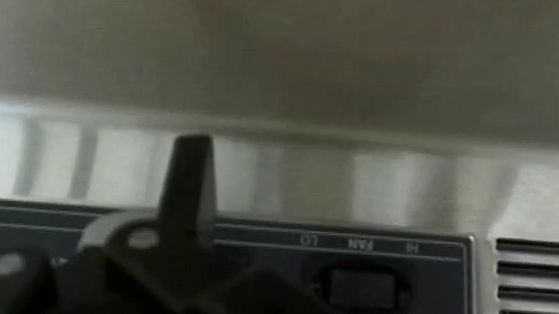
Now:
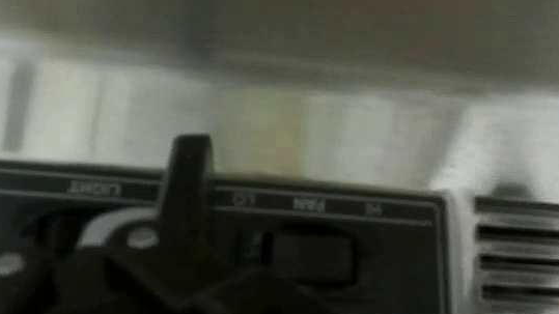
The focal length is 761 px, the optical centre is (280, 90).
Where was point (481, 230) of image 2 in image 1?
[503, 265]
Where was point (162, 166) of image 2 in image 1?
[244, 213]
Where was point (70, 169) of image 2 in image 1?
hidden
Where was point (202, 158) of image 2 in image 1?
on the gripper
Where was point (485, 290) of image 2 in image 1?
out of view
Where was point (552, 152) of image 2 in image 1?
out of view
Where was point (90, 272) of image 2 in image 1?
on the gripper
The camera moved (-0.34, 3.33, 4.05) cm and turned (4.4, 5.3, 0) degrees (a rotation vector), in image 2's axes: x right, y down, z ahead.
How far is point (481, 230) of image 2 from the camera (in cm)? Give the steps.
In image 1: (503, 265)
Lens distortion: small
Without the rotation = (503, 265) rotated by (-4.4, -5.3, 0) degrees = (432, 323)
Disparity in y = 323 − 230 = 93 px
Pixels from centre = 323 − 90 = 233 px
Depth = (focal length × move down − pixels from centre × move ahead) ÷ disparity = (761 × 3.33 − 233 × 4.05) ÷ 93 = (2534.13 − 943.65) ÷ 93 = 1590.48 ÷ 93 = 17.1 cm
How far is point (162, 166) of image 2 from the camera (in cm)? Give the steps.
In image 1: (244, 213)
Lens distortion: small
Without the rotation = (244, 213) rotated by (-4.4, -5.3, 0) degrees = (172, 275)
Disparity in y = 275 − 166 = 109 px
Pixels from centre = 275 − 90 = 185 px
Depth = (focal length × move down − pixels from centre × move ahead) ÷ disparity = (761 × 3.33 − 185 × 4.05) ÷ 109 = (2534.13 − 749.25) ÷ 109 = 1784.88 ÷ 109 = 16.4 cm
